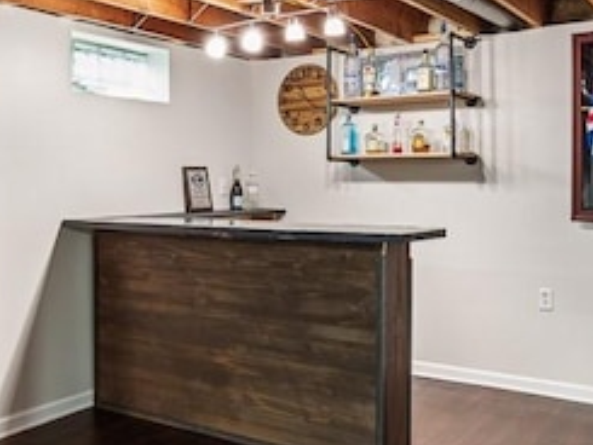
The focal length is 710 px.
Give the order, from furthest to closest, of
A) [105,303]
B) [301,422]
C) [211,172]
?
[211,172] > [105,303] > [301,422]

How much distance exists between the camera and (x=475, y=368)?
4645mm

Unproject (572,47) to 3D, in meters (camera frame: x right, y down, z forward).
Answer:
(1.65, -1.05, 4.13)

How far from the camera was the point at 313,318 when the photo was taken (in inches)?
135

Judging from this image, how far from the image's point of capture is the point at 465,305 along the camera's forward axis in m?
4.64

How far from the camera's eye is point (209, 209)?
515cm

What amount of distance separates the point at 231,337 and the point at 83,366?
1193 mm

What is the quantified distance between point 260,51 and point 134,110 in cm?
120

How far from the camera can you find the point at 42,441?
389cm

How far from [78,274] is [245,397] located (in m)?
1.36

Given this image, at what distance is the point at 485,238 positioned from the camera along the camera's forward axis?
4.55 meters

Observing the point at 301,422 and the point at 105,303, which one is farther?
the point at 105,303

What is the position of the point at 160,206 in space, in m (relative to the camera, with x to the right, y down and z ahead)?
(-0.91, -0.12, 4.91)

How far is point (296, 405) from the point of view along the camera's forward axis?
11.6ft

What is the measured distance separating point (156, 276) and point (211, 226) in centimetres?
50

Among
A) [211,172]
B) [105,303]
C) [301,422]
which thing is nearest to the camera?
[301,422]

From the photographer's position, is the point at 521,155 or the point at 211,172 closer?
the point at 521,155

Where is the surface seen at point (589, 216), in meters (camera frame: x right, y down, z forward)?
(1.72, -0.04, 4.13)

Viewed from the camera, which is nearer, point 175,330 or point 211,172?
point 175,330

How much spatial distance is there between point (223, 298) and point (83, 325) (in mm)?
1128

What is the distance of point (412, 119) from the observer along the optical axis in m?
4.82

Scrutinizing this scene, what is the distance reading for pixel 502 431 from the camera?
12.6 ft

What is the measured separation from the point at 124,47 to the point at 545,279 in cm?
302
